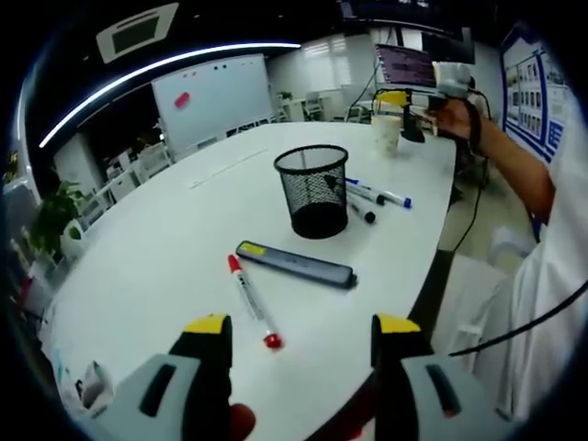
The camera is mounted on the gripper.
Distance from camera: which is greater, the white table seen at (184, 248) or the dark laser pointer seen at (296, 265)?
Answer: the white table
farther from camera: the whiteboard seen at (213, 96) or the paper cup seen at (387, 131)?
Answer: the whiteboard
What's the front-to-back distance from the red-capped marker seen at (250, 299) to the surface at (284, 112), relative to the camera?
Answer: about 3574 mm
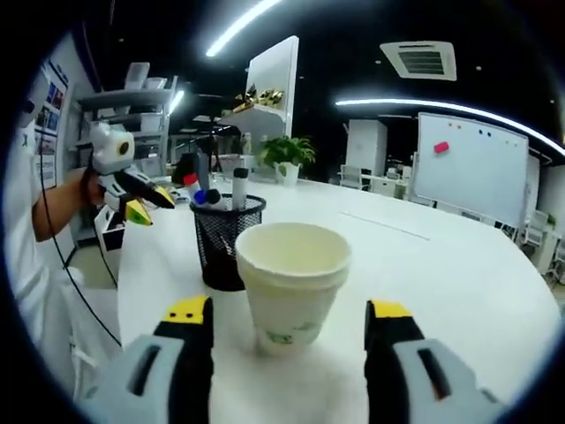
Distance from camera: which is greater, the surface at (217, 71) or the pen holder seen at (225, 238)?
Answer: the surface at (217, 71)
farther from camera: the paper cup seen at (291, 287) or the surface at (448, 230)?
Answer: the surface at (448, 230)
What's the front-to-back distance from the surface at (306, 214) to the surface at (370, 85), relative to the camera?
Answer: about 2344 mm
